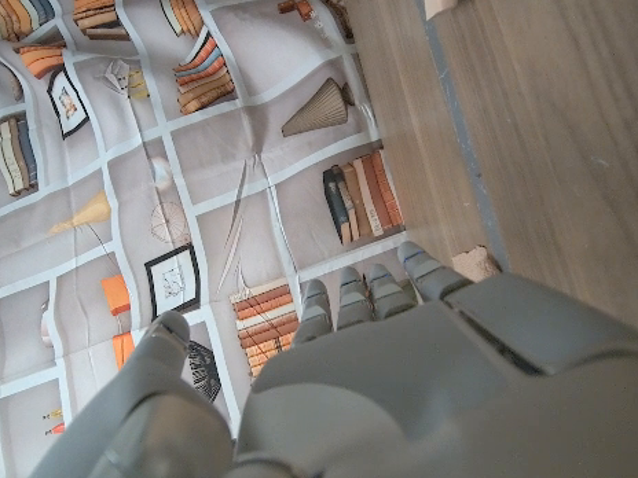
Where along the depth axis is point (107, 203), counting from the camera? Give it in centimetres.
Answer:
54.9 centimetres
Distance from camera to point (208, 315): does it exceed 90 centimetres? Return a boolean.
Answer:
False
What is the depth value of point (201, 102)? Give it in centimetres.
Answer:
55.4 centimetres
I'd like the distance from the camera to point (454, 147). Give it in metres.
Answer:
0.267 metres
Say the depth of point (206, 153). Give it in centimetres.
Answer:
54.4 centimetres
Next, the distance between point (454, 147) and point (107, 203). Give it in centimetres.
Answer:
58.2 centimetres
